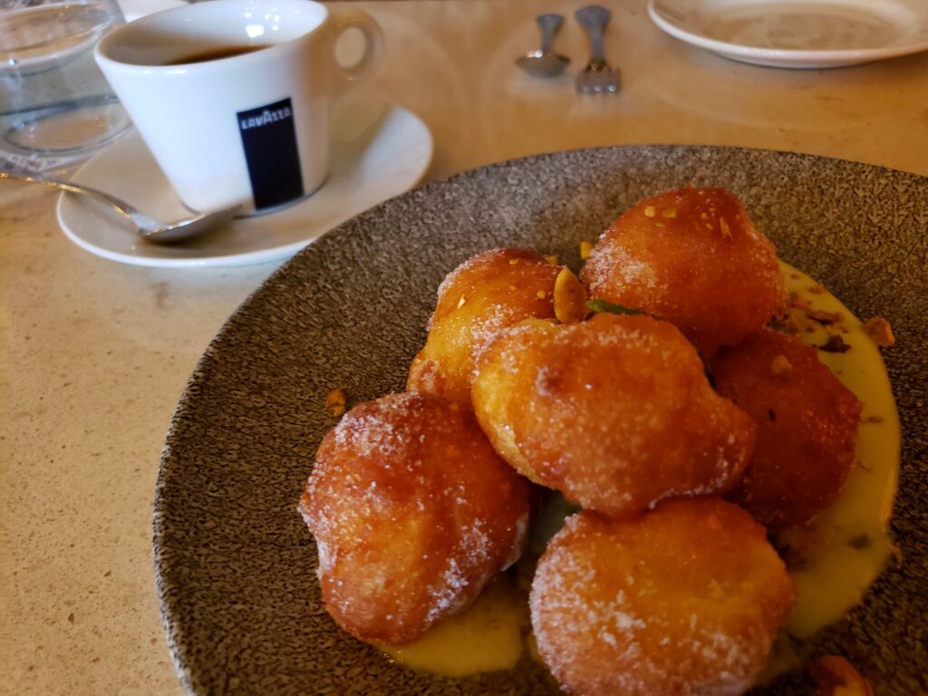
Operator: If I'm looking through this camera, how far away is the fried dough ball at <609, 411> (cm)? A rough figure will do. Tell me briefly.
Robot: 23 centimetres, roughly.
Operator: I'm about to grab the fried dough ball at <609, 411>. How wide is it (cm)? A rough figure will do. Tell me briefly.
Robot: 4 centimetres
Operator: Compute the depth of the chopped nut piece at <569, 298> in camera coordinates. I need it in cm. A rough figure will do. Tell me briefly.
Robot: Estimated at 28 centimetres.
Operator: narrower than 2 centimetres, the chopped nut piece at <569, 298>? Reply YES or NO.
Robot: YES
